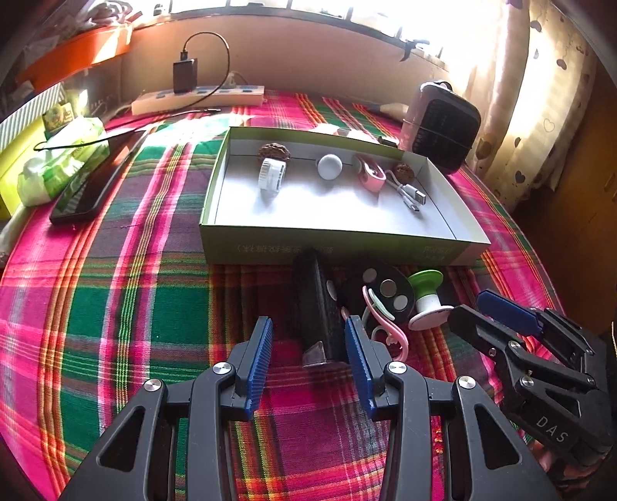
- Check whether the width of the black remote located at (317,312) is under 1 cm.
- no
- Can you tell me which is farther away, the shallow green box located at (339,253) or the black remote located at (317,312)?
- the shallow green box
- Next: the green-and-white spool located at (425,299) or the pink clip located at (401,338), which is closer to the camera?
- the pink clip
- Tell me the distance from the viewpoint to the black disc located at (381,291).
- 14 cm
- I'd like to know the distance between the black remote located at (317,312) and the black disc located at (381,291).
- 4 cm
